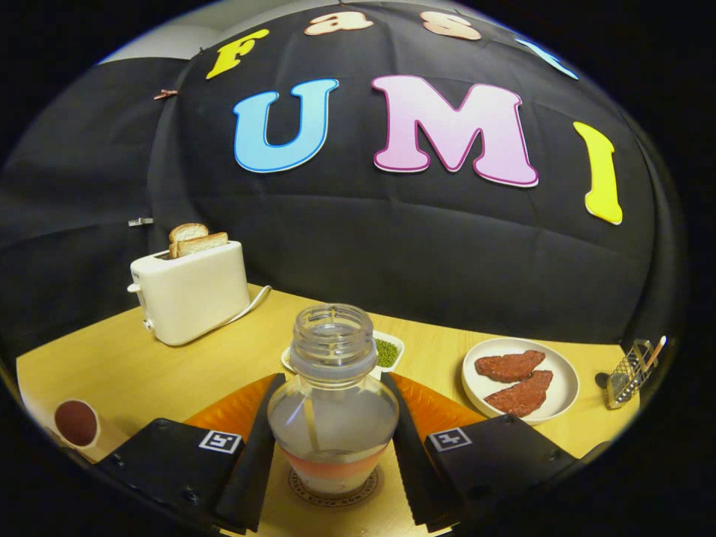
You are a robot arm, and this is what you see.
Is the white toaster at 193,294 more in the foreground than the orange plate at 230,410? no
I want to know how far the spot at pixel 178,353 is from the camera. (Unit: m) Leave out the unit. 0.300
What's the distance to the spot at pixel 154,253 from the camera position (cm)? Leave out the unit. 77.7
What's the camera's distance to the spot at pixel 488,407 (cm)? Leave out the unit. 21.0
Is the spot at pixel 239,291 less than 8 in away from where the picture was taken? no
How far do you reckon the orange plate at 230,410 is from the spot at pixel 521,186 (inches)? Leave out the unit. 21.9
